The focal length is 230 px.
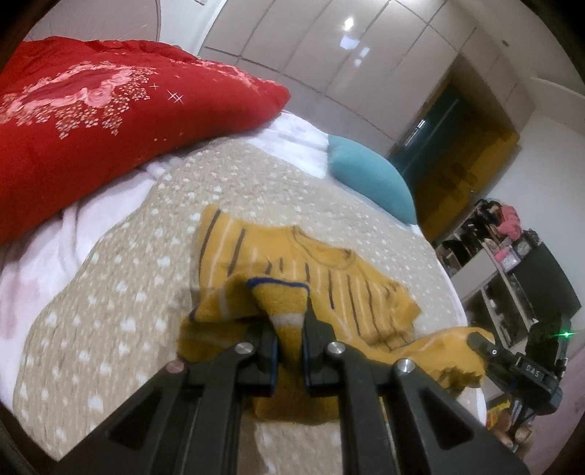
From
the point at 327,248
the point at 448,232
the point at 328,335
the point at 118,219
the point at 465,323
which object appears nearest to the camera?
the point at 328,335

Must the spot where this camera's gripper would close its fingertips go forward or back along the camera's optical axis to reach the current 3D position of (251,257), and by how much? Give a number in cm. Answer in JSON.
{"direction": "forward", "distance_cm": 13.8}

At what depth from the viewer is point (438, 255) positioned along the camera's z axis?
91.07 inches

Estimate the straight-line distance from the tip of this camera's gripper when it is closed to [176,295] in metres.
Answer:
0.169

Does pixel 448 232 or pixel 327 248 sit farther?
pixel 448 232

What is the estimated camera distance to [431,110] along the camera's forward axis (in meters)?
2.343

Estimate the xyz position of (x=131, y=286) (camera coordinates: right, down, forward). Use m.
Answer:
(-0.179, 0.046, 0.209)

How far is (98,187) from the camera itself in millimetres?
254

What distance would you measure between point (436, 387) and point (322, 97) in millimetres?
2199

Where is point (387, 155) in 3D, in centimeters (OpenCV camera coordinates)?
(102.7, -93.7, 204.5)

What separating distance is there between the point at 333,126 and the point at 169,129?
1.942 meters

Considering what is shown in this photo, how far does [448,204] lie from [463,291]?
1.397m

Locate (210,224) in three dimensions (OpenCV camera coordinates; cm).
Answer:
(-10.3, -2.9, 28.5)

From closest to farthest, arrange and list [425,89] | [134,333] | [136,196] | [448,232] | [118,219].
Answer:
[134,333] → [118,219] → [136,196] → [425,89] → [448,232]

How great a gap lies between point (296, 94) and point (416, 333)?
2060 mm

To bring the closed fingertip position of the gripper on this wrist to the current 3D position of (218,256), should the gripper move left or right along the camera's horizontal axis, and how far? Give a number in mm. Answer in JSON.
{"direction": "left", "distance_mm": 82}

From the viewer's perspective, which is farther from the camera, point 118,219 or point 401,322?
point 401,322

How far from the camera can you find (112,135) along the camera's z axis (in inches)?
8.50

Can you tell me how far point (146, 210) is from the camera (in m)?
0.280

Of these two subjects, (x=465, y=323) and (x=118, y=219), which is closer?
(x=118, y=219)

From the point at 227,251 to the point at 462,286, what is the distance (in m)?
2.107

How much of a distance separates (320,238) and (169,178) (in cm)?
31.9

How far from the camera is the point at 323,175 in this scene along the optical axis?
75.8cm

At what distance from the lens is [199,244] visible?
0.903 ft

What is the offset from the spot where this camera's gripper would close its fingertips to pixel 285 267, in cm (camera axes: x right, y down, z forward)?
(-0.4, -0.4, 19.0)

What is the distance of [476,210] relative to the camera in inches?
72.63

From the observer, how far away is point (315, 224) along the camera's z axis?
1.636 ft
